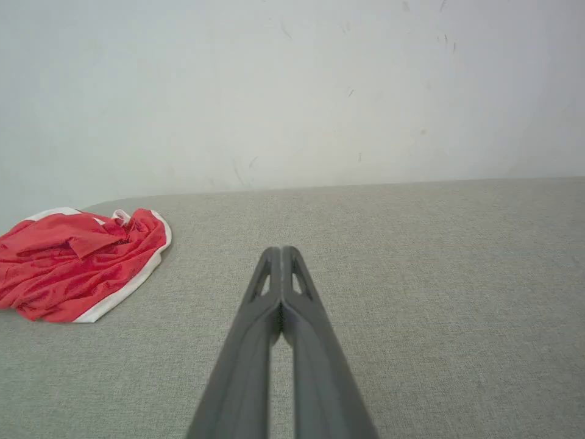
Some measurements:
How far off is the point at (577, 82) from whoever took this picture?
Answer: around 56.3 cm
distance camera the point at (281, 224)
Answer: around 39.6 cm
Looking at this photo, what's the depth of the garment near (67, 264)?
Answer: around 29.4 cm
